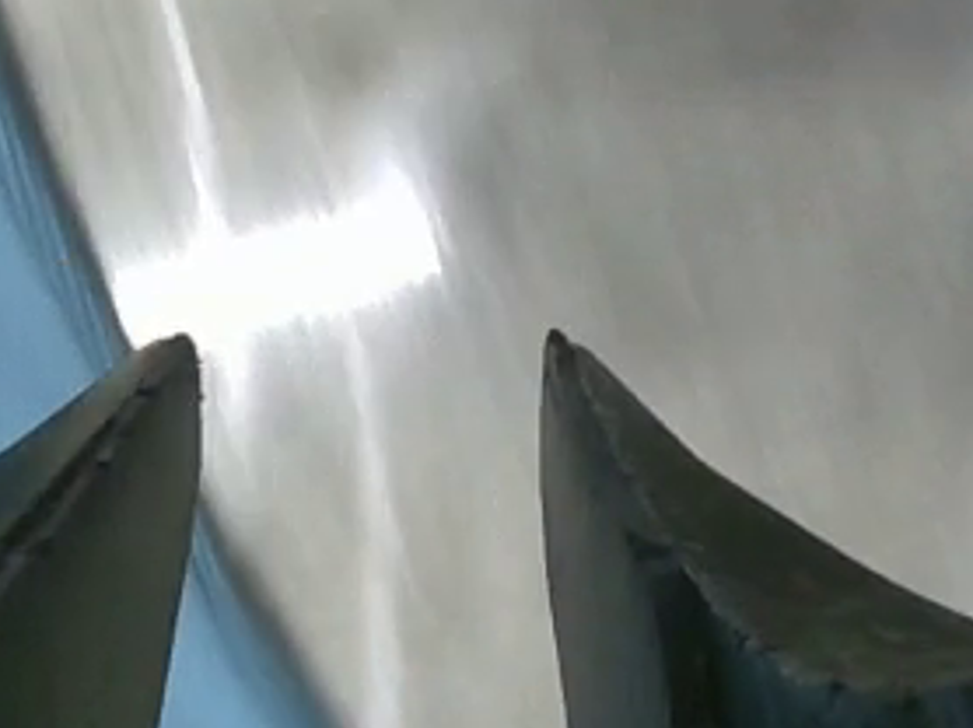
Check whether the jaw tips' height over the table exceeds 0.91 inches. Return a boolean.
true

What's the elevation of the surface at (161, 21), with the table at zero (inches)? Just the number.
0.0

